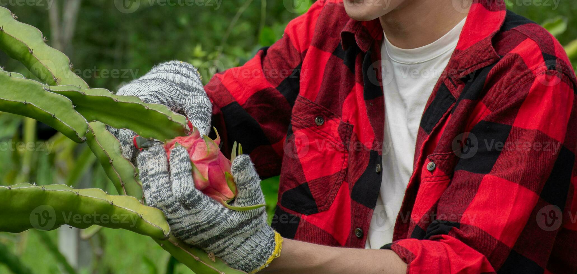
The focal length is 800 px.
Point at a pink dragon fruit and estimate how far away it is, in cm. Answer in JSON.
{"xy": [207, 165], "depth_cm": 86.3}
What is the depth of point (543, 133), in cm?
95.0
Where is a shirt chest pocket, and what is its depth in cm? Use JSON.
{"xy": [314, 158], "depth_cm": 115.3}
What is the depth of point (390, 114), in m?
1.137
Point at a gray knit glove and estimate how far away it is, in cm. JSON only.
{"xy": [171, 95], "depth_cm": 104.4}
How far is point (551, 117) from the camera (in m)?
0.956
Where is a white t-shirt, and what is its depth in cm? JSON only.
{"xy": [405, 121], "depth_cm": 112.6}
